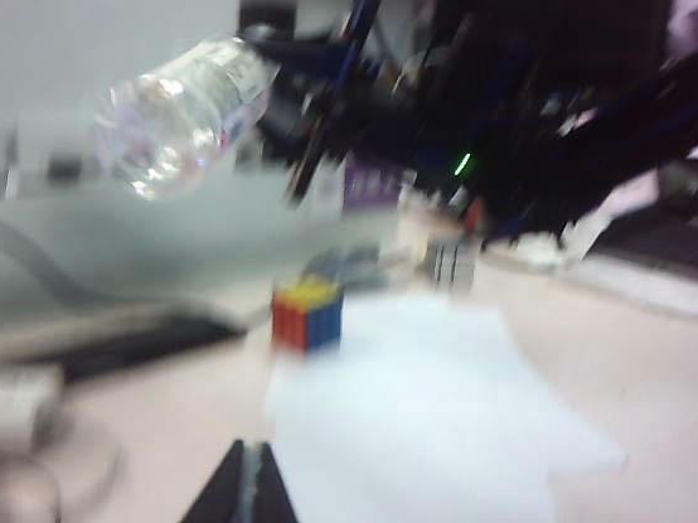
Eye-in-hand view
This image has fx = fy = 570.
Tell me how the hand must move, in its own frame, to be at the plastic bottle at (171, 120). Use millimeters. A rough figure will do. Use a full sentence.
It's 68 mm left, 25 mm down and 239 mm forward in the gripper's frame.

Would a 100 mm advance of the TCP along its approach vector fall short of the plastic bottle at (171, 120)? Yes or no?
Yes.

